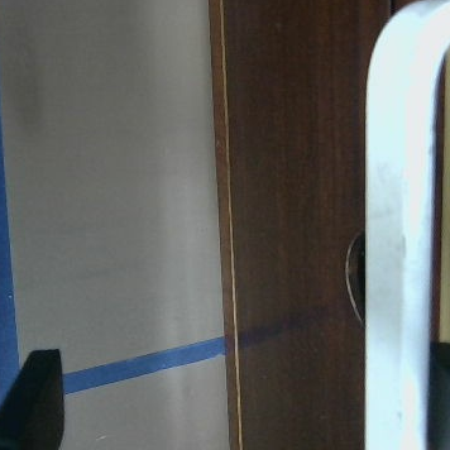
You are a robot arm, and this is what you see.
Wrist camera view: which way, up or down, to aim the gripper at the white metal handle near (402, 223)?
Up, toward the white metal handle near (402, 223).
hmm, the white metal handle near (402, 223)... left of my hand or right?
From what I can see, right.
